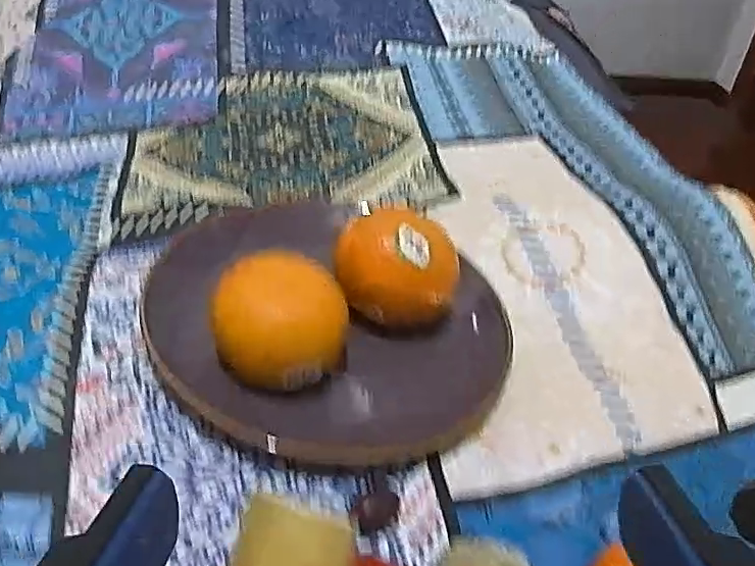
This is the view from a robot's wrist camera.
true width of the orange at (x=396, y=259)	6 cm
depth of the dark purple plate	30 cm
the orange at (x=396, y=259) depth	31 cm
